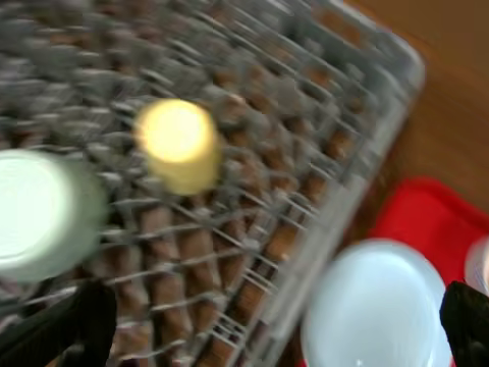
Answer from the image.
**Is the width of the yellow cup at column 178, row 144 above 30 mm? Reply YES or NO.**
YES

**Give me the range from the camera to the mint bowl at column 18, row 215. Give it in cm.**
25.1 cm

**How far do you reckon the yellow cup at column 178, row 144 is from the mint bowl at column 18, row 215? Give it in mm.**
132 mm

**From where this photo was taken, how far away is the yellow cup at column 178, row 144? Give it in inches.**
10.8 in

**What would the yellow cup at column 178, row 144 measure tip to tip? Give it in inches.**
3.9 in

